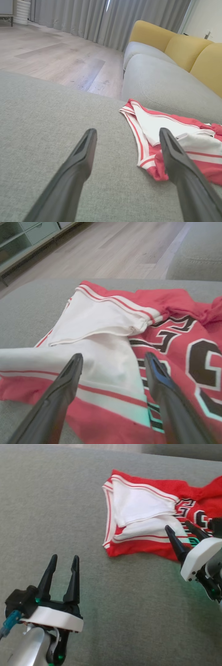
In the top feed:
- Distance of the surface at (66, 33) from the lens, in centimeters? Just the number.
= 342.2
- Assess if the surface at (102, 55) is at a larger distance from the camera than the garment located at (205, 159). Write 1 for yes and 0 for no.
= 1
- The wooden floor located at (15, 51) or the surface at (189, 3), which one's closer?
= wooden floor located at (15, 51)
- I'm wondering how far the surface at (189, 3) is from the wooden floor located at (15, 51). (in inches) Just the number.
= 126.3
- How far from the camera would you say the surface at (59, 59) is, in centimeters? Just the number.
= 179.8
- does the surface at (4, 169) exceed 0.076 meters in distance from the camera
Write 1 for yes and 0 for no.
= 1
